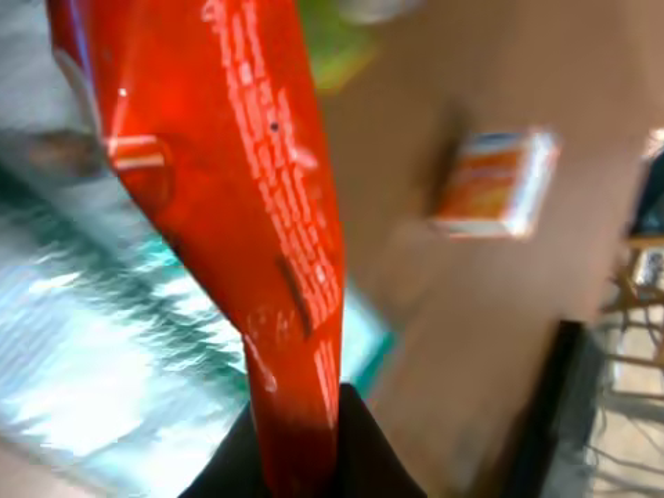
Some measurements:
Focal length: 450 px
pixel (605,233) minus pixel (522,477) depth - 121 millimetres.
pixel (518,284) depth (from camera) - 368 millimetres.
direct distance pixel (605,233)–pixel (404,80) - 314 millimetres.
